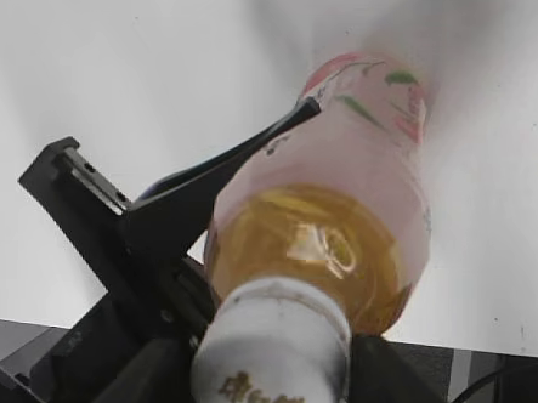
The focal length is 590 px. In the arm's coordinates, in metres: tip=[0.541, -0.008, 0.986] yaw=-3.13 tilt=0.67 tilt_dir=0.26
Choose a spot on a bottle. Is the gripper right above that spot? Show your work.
Bottle: at (345, 217)
Spot straight below the gripper: (264, 382)
Offset right in the image ≈ -0.004 m
Offset up in the image ≈ 0.021 m
Image right, in the arm's axes = (cos(yaw), sin(yaw)) = (cos(-3.13), sin(-3.13)) = (-1.000, -0.012)
Image up, in the arm's axes = (-sin(yaw), cos(yaw)) = (0.012, -1.000)
Move = offset right * image right + offset up * image up = -0.004 * (-1.000, -0.012) + 0.021 * (0.012, -1.000) = (0.004, -0.021) m
Target = tip + move = (0.541, -0.008) + (0.004, -0.021) = (0.545, -0.029) m
Distance to move = sqrt(0.004^2 + (-0.021)^2) = 0.021 m
Lined up (within 0.02 m)? 0.021 >= 0.02, so no
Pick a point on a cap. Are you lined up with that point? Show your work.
Cap: at (271, 374)
Spot straight below the gripper: (264, 382)
Offset right in the image ≈ 0.006 m
Offset up in the image ≈ 0.010 m
Image right, in the arm's axes = (cos(yaw), sin(yaw)) = (cos(-3.13), sin(-3.13)) = (-1.000, -0.012)
Image up, in the arm's axes = (-sin(yaw), cos(yaw)) = (0.012, -1.000)
Move = offset right * image right + offset up * image up = 0.006 * (-1.000, -0.012) + 0.010 * (0.012, -1.000) = (-0.006, -0.010) m
Target = tip + move = (0.541, -0.008) + (-0.006, -0.010) = (0.535, -0.018) m
Distance to move = sqrt((-0.006)^2 + (-0.010)^2) = 0.012 m
Lined up (within 0.02 m)? 0.012 < 0.02, so yes
